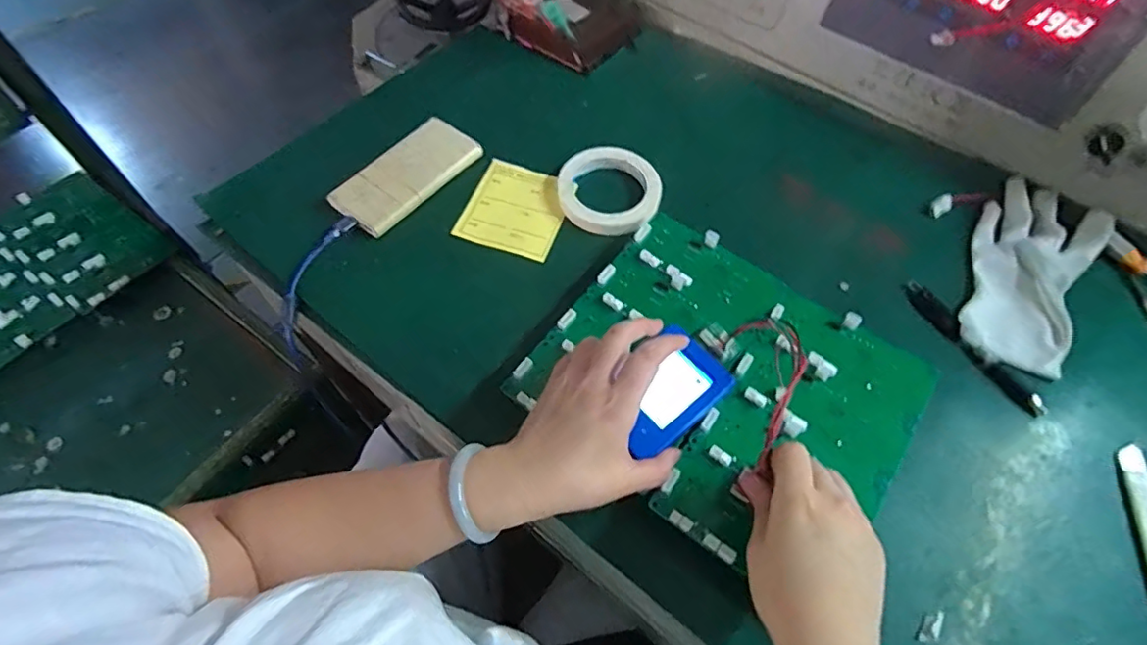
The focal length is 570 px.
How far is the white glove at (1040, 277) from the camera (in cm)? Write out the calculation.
Opposite edges: (1054, 192), (991, 361)
True span ~ 17.0 cm
Span in pixels = sqrt((1054 - 991)**2 + (361 - 192)**2) = 180 px
Depth = focal length * true span / span in pixels = 570 * 17.0 / 180 = 53.8 cm
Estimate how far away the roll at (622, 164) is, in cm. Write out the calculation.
Opposite edges: (556, 190), (662, 190)
True span ~ 10.8 cm
Span in pixels = 662 - 556 = 106 px
Depth = focal length * true span / span in pixels = 570 * 10.8 / 106 = 58.1 cm
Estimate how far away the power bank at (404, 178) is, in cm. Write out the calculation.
Opposite edges: (345, 216), (456, 128)
True span ~ 14.6 cm
Span in pixels = sqrt((456 - 345)**2 + (216 - 128)**2) = 142 px
Depth = focal length * true span / span in pixels = 570 * 14.6 / 142 = 58.6 cm
